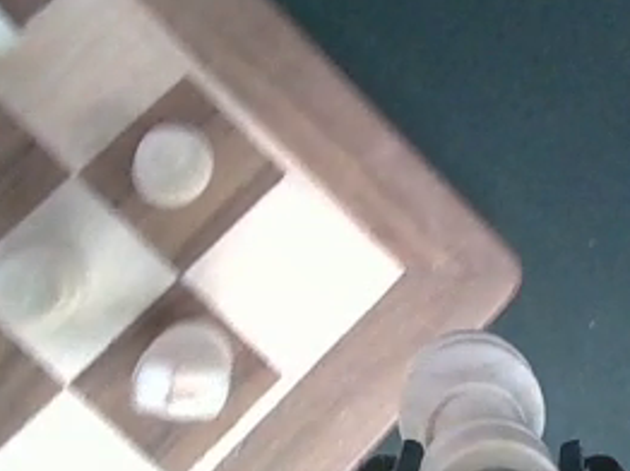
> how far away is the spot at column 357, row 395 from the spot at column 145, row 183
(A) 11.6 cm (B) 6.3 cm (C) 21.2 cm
(B) 6.3 cm
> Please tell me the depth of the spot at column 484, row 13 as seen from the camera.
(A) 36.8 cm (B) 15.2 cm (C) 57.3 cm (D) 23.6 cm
(D) 23.6 cm
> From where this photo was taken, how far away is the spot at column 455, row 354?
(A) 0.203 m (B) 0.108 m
(B) 0.108 m
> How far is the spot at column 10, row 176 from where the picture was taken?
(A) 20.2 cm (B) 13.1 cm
(A) 20.2 cm
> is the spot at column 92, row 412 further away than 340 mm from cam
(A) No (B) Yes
(A) No
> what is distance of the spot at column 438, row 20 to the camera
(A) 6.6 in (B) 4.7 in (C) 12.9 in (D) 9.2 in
(D) 9.2 in
